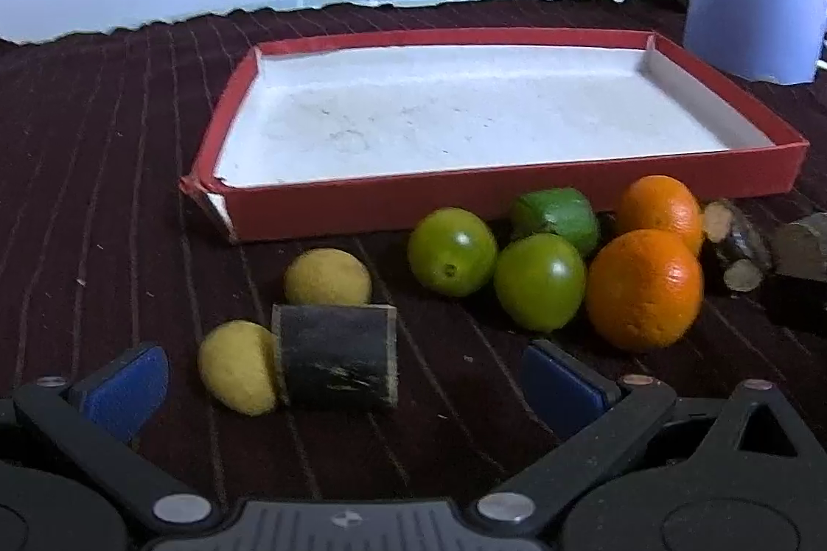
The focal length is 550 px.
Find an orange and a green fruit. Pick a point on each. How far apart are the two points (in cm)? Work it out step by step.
Orange: at (643, 297), depth ≈ 16.2 cm
Green fruit: at (451, 244), depth ≈ 20.0 cm
Offset in the image plane ≈ 6.2 cm
Depth offset = 20.0 − 16.2 = 3.8 cm
Distance = √(offset in the image plane² + depth offset²) = √(6.2² + 3.8²) = 7.3 cm
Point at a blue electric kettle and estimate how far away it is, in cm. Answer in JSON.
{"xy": [762, 14], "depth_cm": 36.6}
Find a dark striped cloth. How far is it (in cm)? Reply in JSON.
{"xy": [29, 240], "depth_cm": 26.2}
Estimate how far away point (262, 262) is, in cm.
23.7
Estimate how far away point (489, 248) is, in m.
0.202
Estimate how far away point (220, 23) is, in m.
0.588
